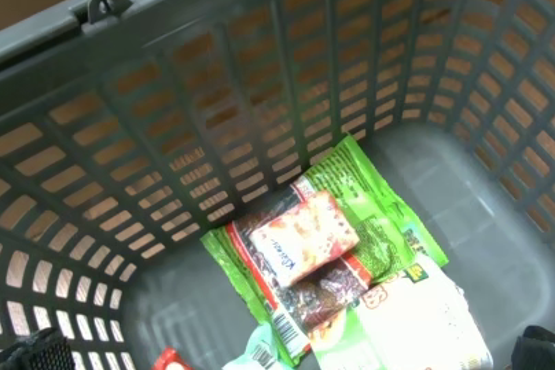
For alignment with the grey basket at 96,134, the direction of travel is left.
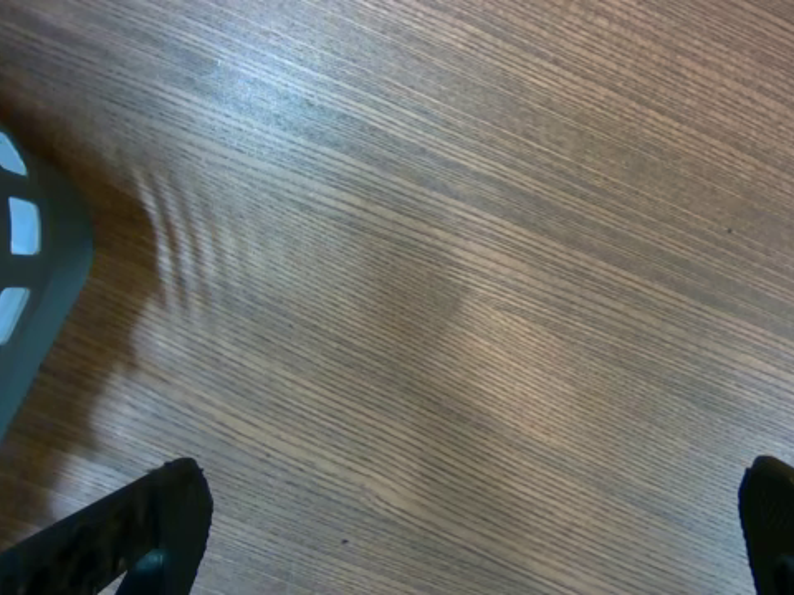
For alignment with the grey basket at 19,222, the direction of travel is left.
